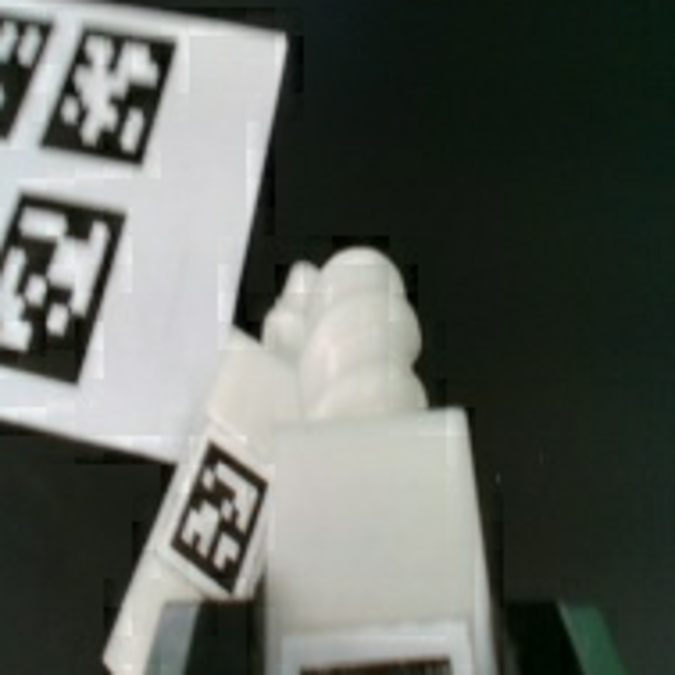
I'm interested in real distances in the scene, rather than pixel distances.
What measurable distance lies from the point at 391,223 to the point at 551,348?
0.066 m

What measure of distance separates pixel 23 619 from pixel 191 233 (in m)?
0.095

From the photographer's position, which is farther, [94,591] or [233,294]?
[233,294]

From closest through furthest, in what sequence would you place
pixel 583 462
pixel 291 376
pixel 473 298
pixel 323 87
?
pixel 291 376 < pixel 583 462 < pixel 473 298 < pixel 323 87

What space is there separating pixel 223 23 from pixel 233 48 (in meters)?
0.012

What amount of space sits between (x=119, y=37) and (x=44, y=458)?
123 mm

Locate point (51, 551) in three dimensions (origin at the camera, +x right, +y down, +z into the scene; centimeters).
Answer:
(-9.1, 3.8, 18.0)

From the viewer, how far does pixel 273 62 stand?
255 mm

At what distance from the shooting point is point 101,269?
217 mm

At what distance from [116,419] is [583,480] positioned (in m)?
0.158

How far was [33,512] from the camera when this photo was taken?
185 mm

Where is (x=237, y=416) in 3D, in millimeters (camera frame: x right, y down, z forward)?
(-28, 13, 160)

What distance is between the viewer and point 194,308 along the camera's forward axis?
21.0cm

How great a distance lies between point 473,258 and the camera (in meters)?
0.217

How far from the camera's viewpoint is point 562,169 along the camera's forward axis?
23.2cm

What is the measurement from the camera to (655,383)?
19.8 centimetres

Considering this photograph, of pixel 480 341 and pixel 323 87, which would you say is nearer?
pixel 480 341

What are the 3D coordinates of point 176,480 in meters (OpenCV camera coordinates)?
(-0.044, 0.022, 0.155)

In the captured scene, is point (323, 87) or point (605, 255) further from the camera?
point (323, 87)

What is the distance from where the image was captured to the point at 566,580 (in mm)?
175

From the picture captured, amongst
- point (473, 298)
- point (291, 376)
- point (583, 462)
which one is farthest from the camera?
point (473, 298)

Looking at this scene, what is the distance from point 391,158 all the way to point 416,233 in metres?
0.025

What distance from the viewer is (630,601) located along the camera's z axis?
0.567 ft
